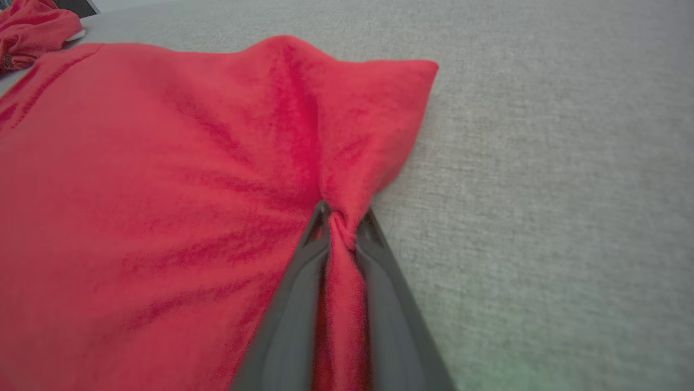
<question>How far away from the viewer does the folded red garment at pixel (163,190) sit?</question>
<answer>approx. 97 mm</answer>
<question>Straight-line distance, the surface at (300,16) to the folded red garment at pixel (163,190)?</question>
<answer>approx. 175 mm</answer>
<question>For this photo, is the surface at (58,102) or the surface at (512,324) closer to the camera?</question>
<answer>the surface at (512,324)</answer>
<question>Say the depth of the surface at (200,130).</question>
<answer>approx. 110 mm</answer>
